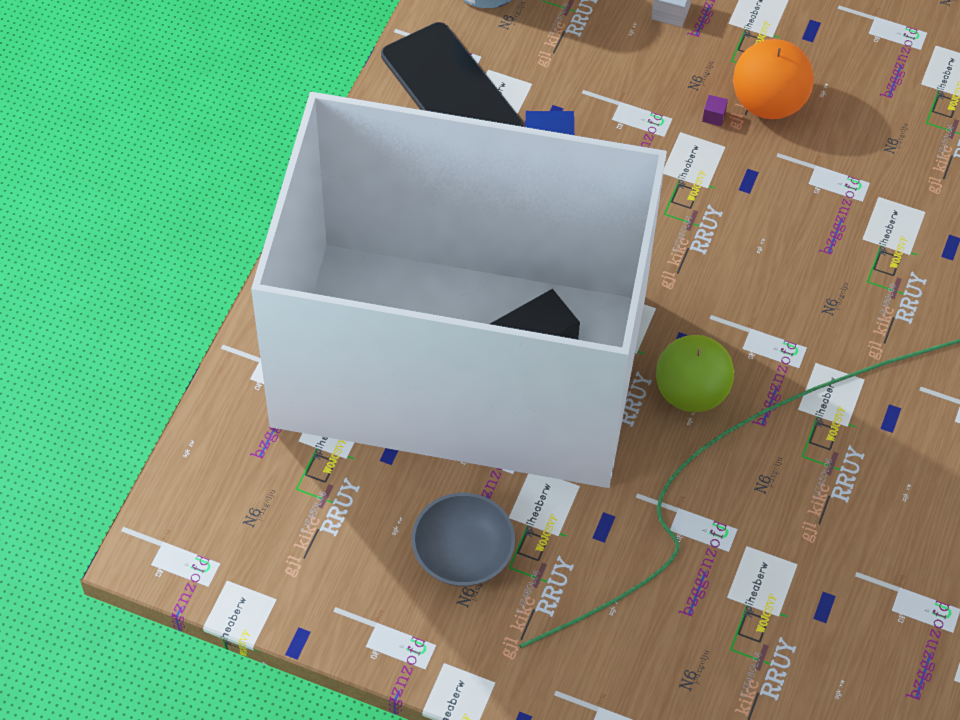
I want to know how far the bowl seen at (463, 539) is from the camera. -> 6.1 ft or so.
Estimate the camera's range to the phone seen at (446, 76). -> Its depth is about 6.9 ft.
Say the depth of the cube seen at (715, 110). -> The cube seen at (715, 110) sits about 6.8 ft away.
Between point (532, 337) and point (33, 10), which is nearer the lens? -> Going with point (532, 337).
I want to know how far point (743, 154) is from the camera. -> The camera is 6.8 ft from point (743, 154).
Is point (262, 212) more distant from the camera than 15 ft? (Y/N) -> N.
